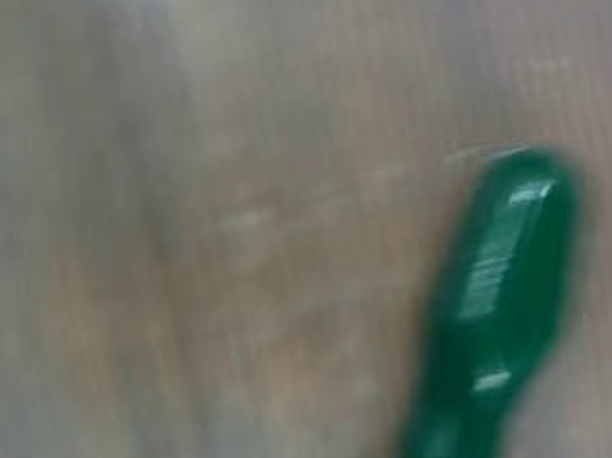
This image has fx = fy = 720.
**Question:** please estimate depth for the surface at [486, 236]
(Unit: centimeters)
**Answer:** about 12.9 centimeters

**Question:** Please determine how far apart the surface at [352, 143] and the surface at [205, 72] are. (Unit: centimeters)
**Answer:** about 2.8 centimeters

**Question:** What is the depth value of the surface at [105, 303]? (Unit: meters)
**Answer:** about 0.125 meters

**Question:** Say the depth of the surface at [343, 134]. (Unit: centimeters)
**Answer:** about 12.7 centimeters

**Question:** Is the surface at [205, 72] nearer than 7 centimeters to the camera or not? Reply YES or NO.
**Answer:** NO

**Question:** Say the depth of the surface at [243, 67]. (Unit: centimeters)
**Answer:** about 12.5 centimeters

